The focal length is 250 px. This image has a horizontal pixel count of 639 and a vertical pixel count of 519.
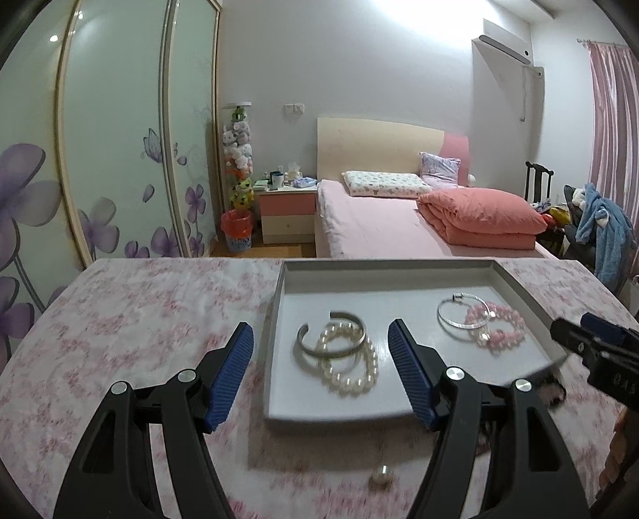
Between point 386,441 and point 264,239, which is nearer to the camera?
point 386,441

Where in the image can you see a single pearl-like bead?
(383,478)

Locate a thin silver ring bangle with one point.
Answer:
(464,318)

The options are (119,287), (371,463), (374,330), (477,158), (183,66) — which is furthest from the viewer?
(477,158)

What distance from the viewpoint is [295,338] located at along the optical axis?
0.806 feet

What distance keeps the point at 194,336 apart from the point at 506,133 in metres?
3.154

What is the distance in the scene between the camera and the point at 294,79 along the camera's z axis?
5.669 ft

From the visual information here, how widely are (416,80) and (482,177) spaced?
1225 millimetres

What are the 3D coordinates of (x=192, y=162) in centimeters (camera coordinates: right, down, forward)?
(-89.3, -68.2, 150.6)

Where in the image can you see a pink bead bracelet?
[497,328]

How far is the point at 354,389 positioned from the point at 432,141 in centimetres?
235.3

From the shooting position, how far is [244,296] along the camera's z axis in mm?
307

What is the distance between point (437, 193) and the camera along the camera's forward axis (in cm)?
131.4

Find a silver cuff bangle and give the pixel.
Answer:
[361,326]

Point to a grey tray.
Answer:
(281, 306)

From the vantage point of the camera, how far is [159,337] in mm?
231

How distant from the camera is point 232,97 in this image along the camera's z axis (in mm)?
1747

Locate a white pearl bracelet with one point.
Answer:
(350, 363)

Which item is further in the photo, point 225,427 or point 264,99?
point 264,99

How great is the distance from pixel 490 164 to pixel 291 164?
208.9 centimetres

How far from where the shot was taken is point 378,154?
2.010m

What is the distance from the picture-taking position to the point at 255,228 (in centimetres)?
209.3

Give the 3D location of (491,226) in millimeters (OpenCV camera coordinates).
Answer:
(867, -170, 1044)
